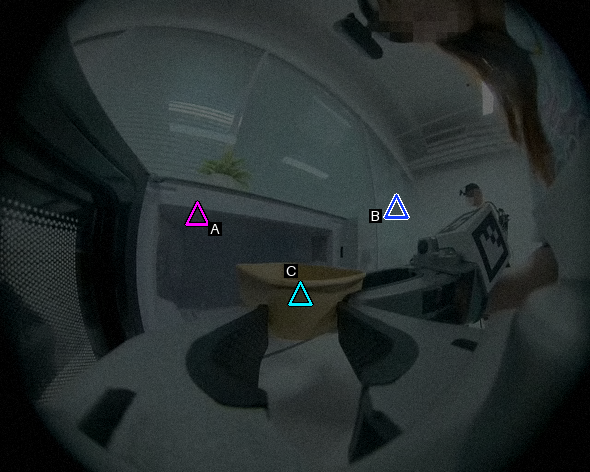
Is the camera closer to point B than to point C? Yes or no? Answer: No
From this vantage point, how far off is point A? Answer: Around 153 mm
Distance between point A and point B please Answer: Around 1809 mm
